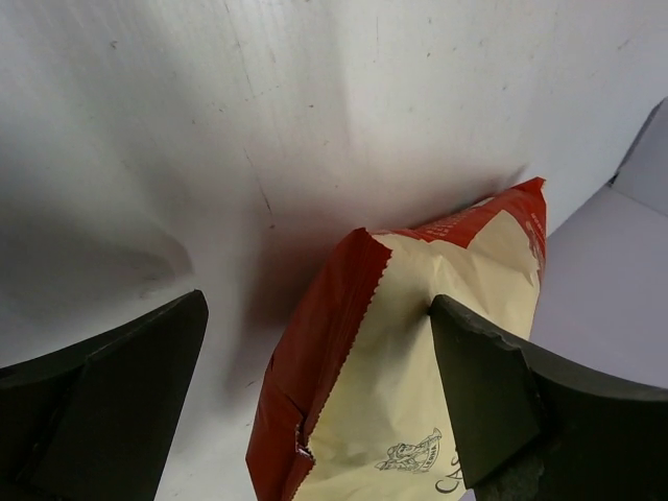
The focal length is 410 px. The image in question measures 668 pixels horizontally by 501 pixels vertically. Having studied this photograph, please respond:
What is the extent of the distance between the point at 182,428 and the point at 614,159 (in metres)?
0.558

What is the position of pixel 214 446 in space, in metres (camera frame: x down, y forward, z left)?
(0.123, 0.263, 0.078)

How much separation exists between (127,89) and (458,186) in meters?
0.208

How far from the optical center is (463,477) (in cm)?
11.4

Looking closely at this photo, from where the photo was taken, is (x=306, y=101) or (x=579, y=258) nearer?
(x=306, y=101)

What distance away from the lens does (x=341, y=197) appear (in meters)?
0.191

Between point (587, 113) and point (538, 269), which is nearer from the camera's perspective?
point (538, 269)

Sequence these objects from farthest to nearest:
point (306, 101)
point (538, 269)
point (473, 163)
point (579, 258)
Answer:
point (579, 258) → point (473, 163) → point (538, 269) → point (306, 101)

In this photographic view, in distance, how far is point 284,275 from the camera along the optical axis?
0.199 metres

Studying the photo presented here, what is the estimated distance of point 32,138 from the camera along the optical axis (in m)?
0.098

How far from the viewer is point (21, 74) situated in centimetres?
8.9

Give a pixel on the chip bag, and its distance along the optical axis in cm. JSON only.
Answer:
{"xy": [418, 376], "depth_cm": 15.3}

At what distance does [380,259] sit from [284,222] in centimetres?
6.8

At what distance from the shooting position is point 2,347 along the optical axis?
0.125 meters

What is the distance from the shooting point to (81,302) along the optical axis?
0.439ft

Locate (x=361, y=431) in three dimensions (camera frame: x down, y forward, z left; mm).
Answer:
(61, 143, -10)

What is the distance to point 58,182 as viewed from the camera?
10.7 centimetres

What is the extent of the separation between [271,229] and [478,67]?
0.129 meters
